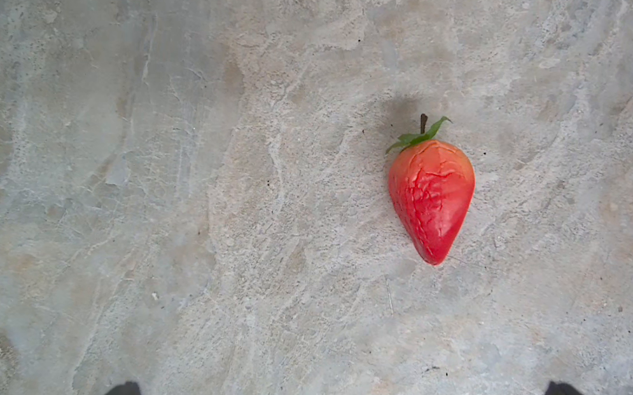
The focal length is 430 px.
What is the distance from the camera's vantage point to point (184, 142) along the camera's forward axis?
0.944ft

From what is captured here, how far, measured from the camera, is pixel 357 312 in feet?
0.97

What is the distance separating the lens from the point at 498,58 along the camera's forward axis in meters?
0.29

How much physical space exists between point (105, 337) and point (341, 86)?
212 mm

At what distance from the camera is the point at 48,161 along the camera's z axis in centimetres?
28.6

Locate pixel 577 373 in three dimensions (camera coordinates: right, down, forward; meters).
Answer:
(0.185, 0.115, 0.302)

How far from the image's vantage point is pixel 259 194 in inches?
11.43

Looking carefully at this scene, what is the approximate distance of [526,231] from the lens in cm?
29.8

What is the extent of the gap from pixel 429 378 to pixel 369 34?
0.22 metres

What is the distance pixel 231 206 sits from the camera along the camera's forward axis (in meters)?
0.29

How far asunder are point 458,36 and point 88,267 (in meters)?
0.28

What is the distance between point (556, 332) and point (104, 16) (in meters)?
0.37

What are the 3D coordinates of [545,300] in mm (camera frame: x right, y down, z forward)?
(163, 67, 300)

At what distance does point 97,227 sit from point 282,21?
0.565 ft

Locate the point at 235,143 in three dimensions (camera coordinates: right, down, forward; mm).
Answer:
(-53, -35, 289)

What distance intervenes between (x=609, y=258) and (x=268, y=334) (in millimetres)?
247

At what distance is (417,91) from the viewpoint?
0.29 m

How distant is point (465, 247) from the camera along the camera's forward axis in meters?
0.30
